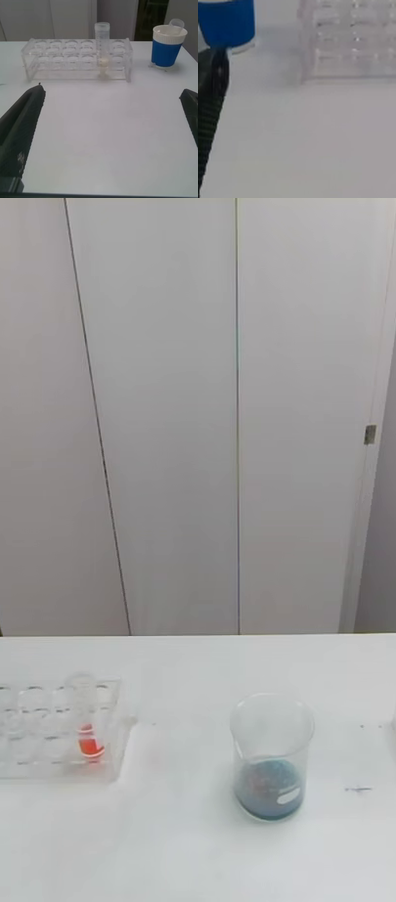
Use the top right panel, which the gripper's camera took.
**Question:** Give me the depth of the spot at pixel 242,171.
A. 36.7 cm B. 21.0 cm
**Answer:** A

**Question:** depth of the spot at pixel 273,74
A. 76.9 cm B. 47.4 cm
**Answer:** B

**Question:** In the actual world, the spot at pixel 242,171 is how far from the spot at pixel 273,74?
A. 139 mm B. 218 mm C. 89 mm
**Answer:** A

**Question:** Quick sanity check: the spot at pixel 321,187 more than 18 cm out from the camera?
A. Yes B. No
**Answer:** A

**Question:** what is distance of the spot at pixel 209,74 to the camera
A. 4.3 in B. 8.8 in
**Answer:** A

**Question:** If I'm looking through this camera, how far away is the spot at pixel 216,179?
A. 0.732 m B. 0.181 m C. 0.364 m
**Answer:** C

